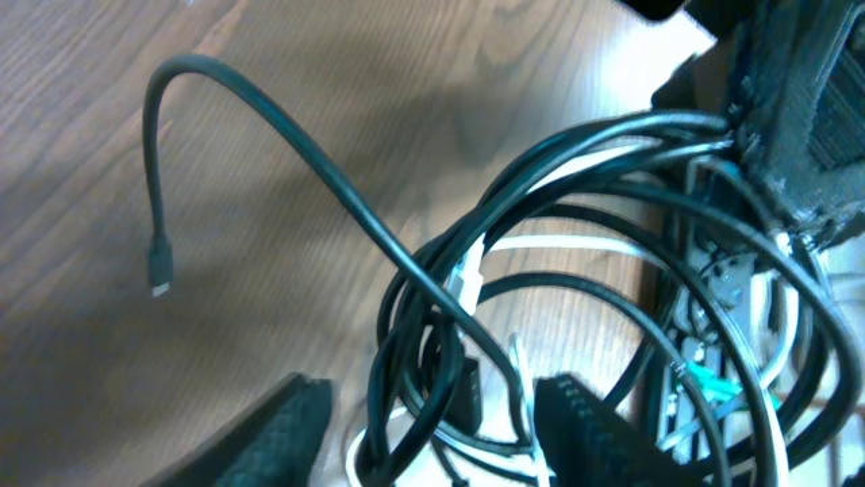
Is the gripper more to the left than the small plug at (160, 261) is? No
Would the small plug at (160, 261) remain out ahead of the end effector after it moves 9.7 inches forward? No
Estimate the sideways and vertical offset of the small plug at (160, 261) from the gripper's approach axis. Left: 6.7 inches, then down: 2.2 inches
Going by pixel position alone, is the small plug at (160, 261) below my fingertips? No
